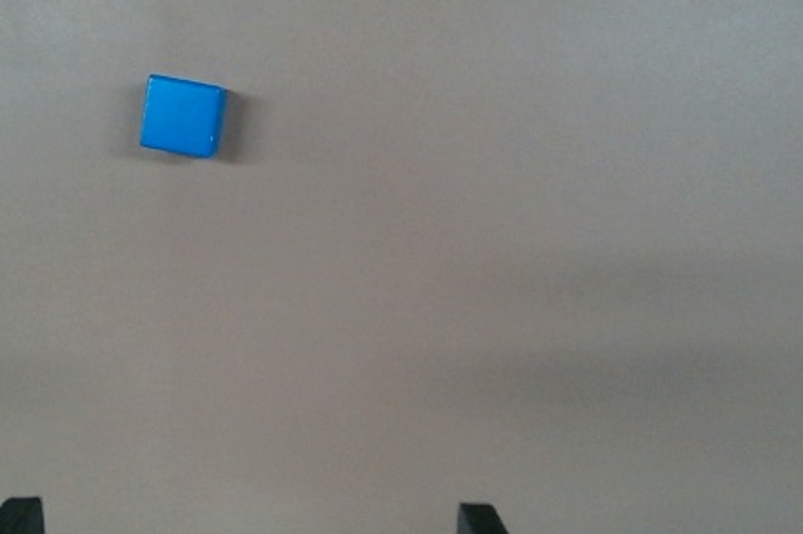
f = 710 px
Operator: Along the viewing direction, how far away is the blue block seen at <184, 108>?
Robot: about 473 mm
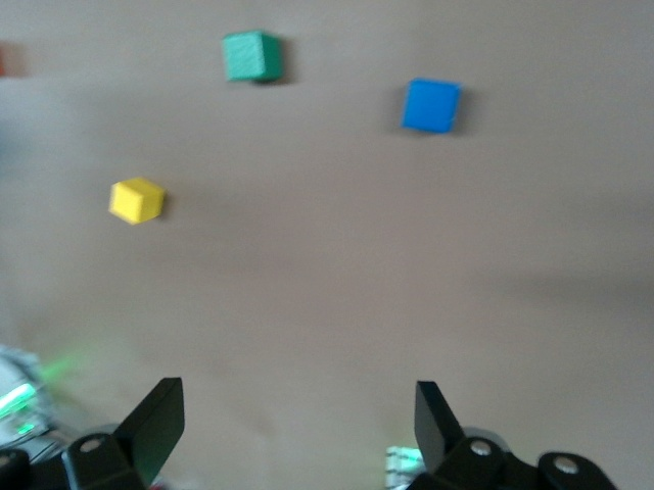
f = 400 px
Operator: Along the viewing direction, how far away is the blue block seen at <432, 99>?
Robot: about 406 mm
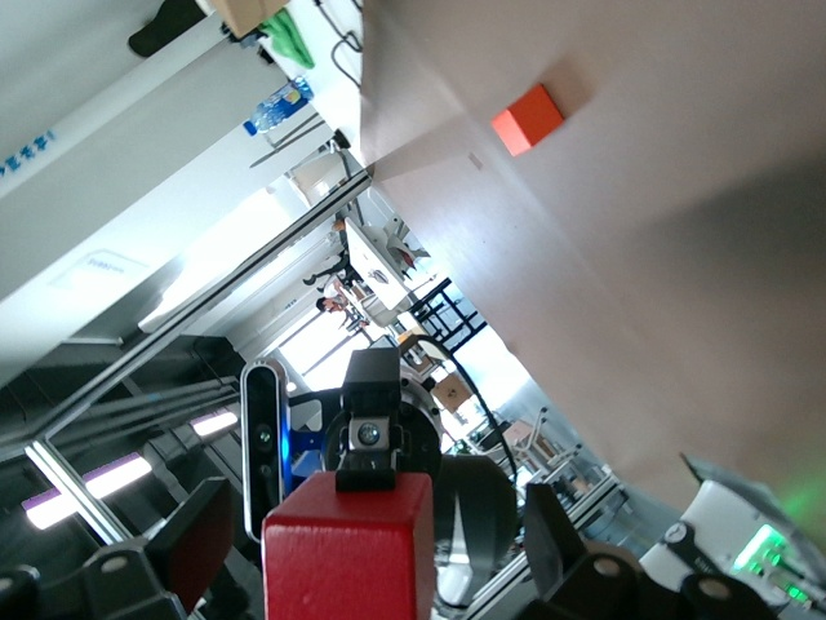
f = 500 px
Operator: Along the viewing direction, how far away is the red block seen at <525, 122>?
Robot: about 514 mm
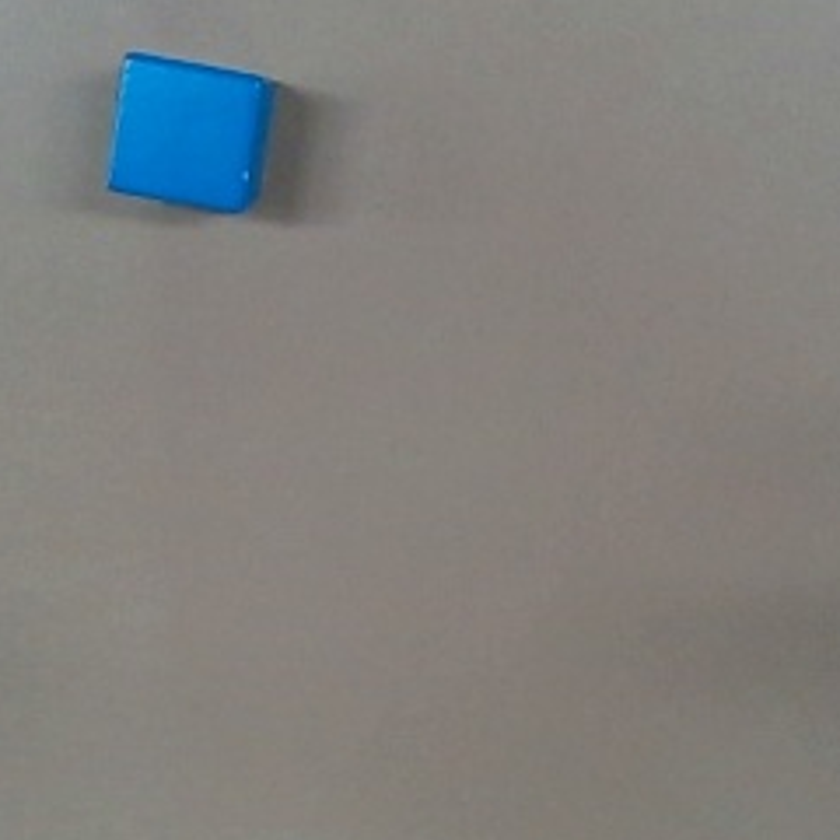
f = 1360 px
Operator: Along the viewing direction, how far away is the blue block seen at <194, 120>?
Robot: about 474 mm
